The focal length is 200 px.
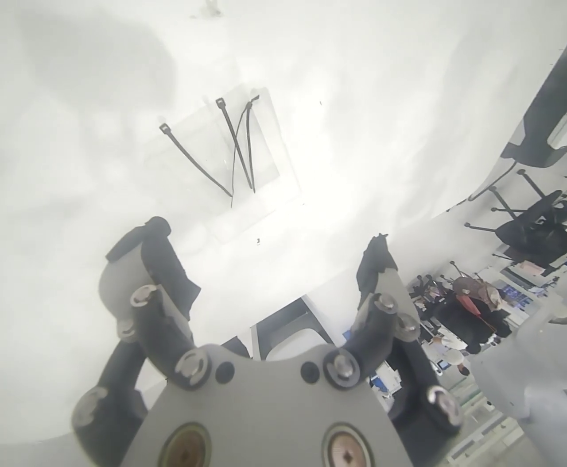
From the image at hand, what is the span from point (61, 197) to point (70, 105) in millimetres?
68

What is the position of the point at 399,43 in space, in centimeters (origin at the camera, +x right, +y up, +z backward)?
(11.9, 17.8, -18.6)

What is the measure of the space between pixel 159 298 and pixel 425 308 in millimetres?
4099

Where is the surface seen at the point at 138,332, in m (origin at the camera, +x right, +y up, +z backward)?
(-0.047, -0.035, -0.069)

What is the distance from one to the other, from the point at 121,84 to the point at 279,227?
198 millimetres

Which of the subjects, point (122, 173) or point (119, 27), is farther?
point (122, 173)

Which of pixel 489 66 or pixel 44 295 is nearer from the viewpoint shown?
pixel 44 295

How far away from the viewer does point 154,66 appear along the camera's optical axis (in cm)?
13.1

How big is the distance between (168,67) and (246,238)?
174mm

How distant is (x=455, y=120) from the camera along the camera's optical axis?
284 millimetres

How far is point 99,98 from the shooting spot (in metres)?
0.13

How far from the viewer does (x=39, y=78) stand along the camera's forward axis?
115mm

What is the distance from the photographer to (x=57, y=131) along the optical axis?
5.14 inches

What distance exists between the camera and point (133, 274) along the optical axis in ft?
0.28

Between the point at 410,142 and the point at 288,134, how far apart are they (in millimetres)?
193

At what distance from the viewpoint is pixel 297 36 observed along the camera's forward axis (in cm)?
15.2

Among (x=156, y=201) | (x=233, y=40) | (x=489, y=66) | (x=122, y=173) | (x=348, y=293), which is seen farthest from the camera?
(x=348, y=293)

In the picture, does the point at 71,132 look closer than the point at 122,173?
Yes

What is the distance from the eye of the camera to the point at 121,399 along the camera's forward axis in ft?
0.22

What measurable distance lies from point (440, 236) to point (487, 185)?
661mm

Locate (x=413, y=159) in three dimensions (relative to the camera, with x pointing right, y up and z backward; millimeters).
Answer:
(212, 109, -299)

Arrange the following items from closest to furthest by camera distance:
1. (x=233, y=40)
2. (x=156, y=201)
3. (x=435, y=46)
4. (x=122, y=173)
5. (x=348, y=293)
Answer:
(x=233, y=40) < (x=122, y=173) < (x=156, y=201) < (x=435, y=46) < (x=348, y=293)

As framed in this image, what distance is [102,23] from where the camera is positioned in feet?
0.37
